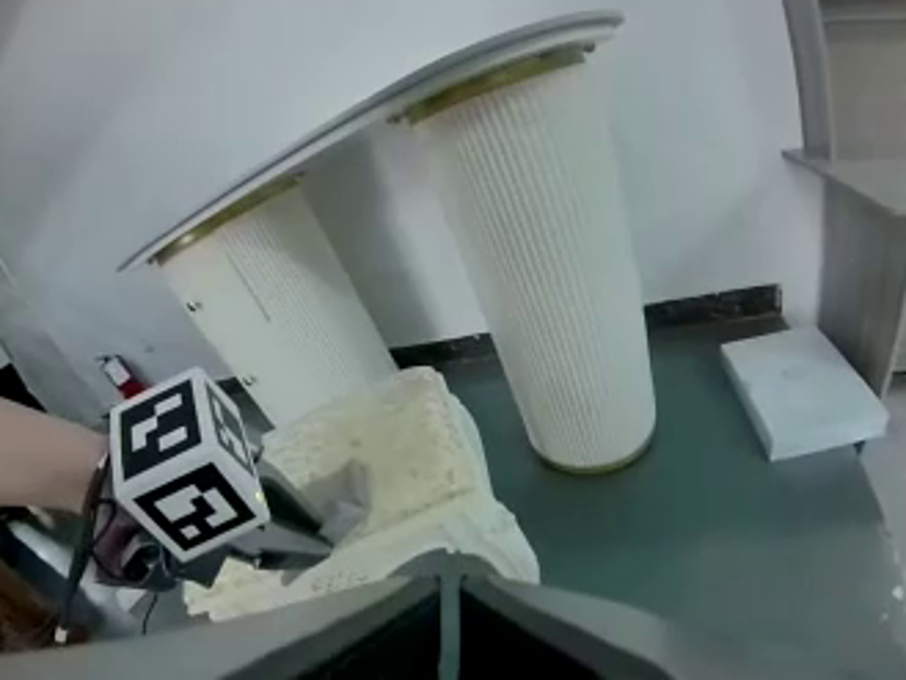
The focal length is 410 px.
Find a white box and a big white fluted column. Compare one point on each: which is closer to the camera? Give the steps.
White box: pixel (805, 397), depth ≈ 66.6 cm
Big white fluted column: pixel (260, 279), depth ≈ 85.6 cm
Depths: 66.6 < 85.6
Answer: white box
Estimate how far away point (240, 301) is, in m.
0.860
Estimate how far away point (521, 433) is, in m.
0.997
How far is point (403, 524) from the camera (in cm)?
37.4
